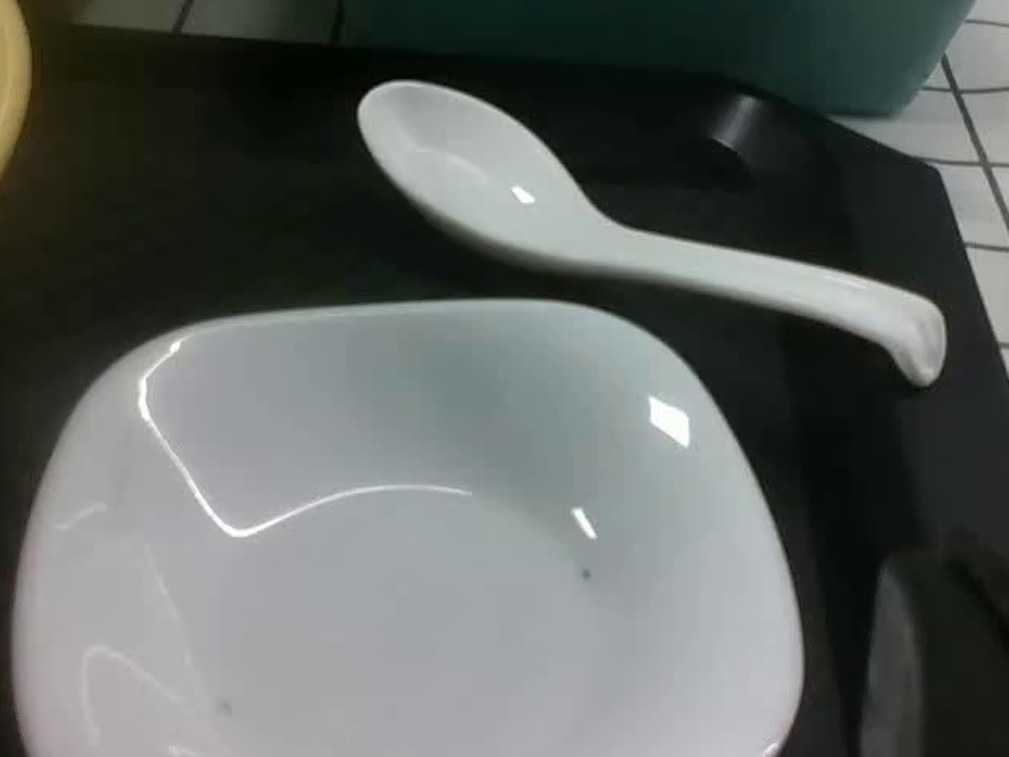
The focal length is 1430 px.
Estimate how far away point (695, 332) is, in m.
0.340
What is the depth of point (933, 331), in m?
0.298
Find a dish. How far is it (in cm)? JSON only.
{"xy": [397, 568], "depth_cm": 27.8}
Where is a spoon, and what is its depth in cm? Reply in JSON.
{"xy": [618, 247], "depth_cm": 33.8}
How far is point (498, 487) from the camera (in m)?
0.292
